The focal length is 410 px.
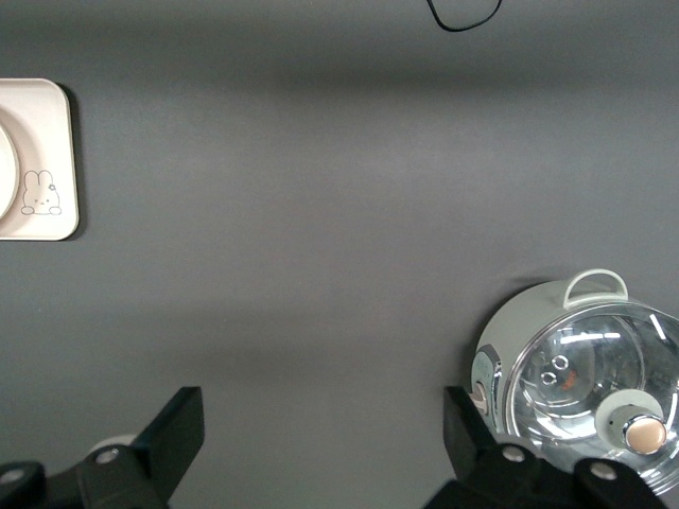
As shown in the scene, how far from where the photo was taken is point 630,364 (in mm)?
524

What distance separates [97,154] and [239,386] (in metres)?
0.394

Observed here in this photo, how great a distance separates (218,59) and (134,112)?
14.0 centimetres

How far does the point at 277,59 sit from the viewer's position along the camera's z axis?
0.556 metres

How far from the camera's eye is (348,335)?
60.3cm

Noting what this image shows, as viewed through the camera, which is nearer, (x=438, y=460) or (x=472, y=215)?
(x=472, y=215)

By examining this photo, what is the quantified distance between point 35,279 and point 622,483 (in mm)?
730

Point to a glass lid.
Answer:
[582,383]

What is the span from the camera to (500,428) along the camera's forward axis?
48.7 centimetres

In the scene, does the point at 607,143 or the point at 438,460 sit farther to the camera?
the point at 438,460

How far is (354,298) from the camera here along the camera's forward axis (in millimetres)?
596

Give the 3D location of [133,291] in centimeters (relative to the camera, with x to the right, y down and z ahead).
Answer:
(-30.9, 5.2, 60.3)

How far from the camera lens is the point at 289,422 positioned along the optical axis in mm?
623

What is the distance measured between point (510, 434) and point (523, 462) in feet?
1.423

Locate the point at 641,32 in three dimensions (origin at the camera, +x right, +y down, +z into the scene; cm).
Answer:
(39.5, -29.6, 53.8)

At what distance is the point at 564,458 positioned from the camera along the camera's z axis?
495mm

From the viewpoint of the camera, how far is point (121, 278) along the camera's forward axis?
60.1 centimetres

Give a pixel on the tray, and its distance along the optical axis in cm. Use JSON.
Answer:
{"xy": [42, 159], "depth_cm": 57.7}

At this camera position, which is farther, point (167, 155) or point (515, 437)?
point (167, 155)
